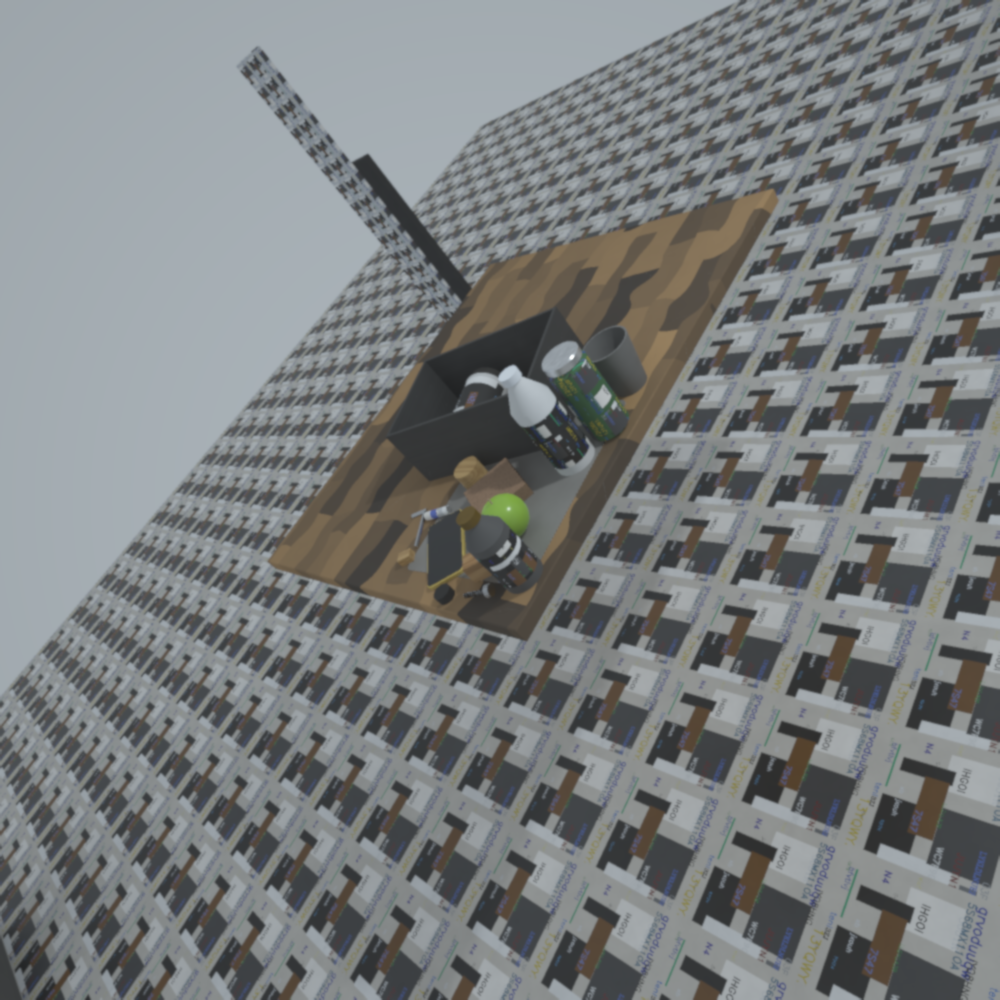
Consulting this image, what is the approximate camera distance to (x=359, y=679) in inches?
104.02

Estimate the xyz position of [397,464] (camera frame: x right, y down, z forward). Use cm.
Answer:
(-20.0, -6.9, 151.0)

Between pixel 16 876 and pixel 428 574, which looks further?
pixel 16 876

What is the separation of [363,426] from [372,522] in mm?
2687

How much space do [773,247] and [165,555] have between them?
364.2cm

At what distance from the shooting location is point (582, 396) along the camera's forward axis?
108.9cm

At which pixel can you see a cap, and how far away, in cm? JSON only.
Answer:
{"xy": [444, 594], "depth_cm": 111.9}

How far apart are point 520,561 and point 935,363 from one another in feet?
5.185

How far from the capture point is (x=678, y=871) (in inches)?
62.26

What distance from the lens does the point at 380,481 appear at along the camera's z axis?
150.6cm

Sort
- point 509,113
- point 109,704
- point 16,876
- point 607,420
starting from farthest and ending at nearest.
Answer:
1. point 509,113
2. point 109,704
3. point 16,876
4. point 607,420

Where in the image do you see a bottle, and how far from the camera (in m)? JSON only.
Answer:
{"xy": [500, 550], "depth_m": 0.994}

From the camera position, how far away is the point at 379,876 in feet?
6.681

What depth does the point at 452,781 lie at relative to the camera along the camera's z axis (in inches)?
82.61

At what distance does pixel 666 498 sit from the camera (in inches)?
91.20

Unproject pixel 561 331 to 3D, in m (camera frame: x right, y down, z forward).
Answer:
(0.100, -0.274, 1.259)

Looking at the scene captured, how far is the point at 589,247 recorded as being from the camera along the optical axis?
1.630 m

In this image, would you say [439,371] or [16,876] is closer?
[439,371]

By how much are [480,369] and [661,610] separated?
97.5 centimetres
